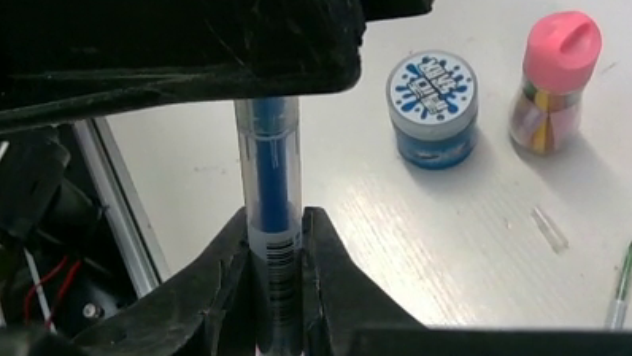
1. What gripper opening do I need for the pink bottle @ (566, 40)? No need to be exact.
0.04 metres.
